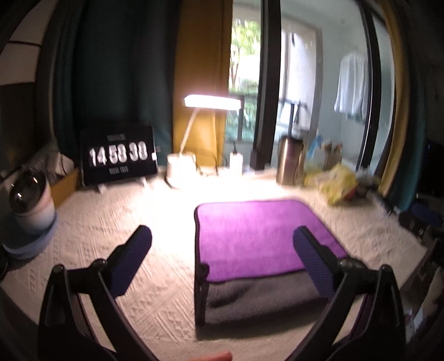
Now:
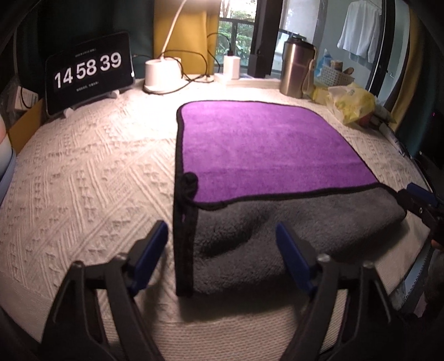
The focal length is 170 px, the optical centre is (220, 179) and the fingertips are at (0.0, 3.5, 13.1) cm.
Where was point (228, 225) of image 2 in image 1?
[225, 292]
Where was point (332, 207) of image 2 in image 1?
[294, 282]
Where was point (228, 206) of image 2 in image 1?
[225, 282]
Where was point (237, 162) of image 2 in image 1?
[234, 254]
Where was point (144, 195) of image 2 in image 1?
[176, 273]
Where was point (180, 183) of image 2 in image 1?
[198, 269]
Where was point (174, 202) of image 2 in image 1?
[194, 279]
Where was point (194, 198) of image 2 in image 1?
[207, 278]
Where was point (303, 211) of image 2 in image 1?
[272, 284]
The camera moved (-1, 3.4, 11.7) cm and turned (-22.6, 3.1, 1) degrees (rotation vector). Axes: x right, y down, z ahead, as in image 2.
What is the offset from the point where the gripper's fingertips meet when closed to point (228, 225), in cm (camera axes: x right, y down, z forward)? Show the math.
Same point in image 1: (225, 292)
Lens distortion: too large to triangulate
Depth ≈ 12.3 cm
Right of the camera = (x − centre x) × depth ÷ focal length = (228 − 220) × 12.3 ÷ 170 = 0.6 cm
Down from the camera = (y − centre y) × depth ÷ focal length = (225 − 179) × 12.3 ÷ 170 = 3.3 cm
From the fingertips = (right, down, depth) − fingertips = (0.6, 3.3, 12.3) − (0.0, 3.5, 13.1) = (0.6, -0.2, -0.8) cm
Is that point where the fingertips would close? yes
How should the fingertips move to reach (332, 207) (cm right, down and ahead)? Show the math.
Same point in image 1: (294, 282)
Lens distortion: large, but it mostly cancels out here
Corrected for the turn = (294, 282) rotated by (22.6, -3.1, -1) degrees = (275, 203)
Parallax in x = 275 − 332 = -57 px
Pixels from centre = 275 − 220 = 55 px
Depth = (focal length × move right − pixels from centre × move ahead) ÷ parallax = (170 × (-1) − 55 × 11.7) ÷ (-57) = (-170 − 643.5) ÷ (-57) = -813.5 ÷ (-57) = 14.3 cm
Right of the camera ≈ 11.3 cm
Down from the camera ≈ 2.9 cm
From the fingertips = (right, down, depth) − fingertips = (11.3, 2.9, 14.3) − (0.0, 3.5, 13.1) = (11.3, -0.6, 1.2) cm
Is that point where the fingertips would close? no
